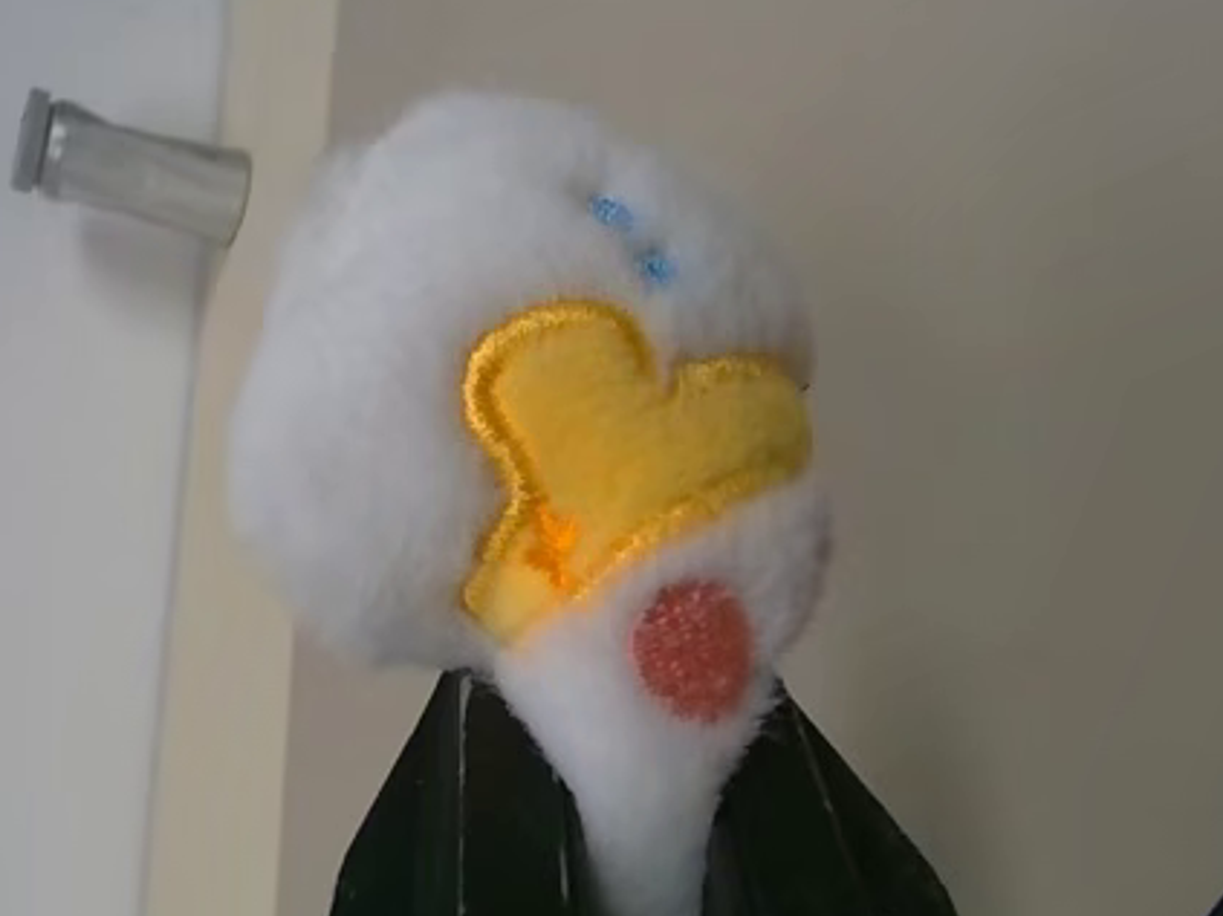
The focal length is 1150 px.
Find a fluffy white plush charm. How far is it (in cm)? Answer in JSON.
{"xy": [542, 429], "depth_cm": 7.2}
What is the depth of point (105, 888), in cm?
54.1
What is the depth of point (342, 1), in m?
0.477
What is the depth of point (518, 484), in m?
0.072
